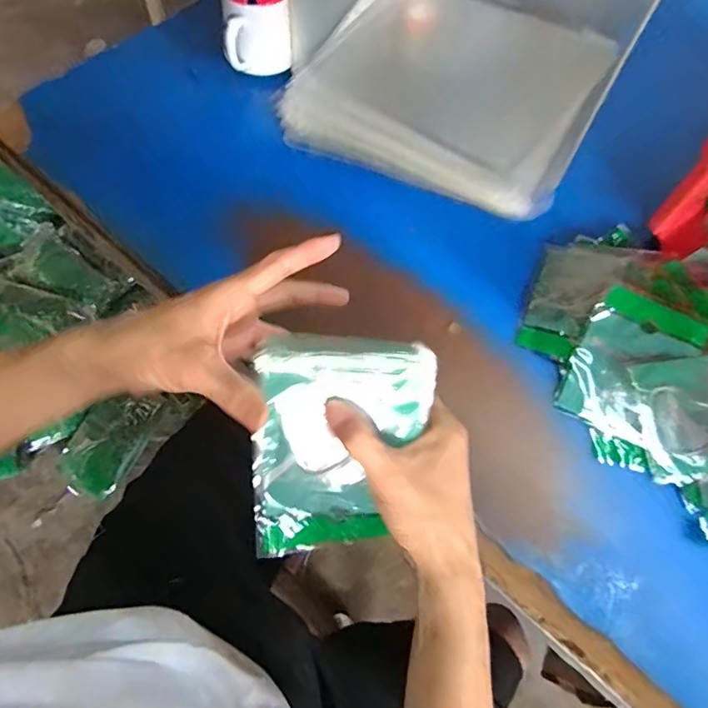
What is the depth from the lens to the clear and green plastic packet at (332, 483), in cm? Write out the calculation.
Opposite edges: (306, 333), (306, 551)
Actual size parallel to the image plane: about 14.8 cm
Size in the image = 551 - 333 = 218 px
Focal length: about 500 px
Distance = focal length * actual size / size in the image = 500 * 14.8 / 218 = 33.9 cm
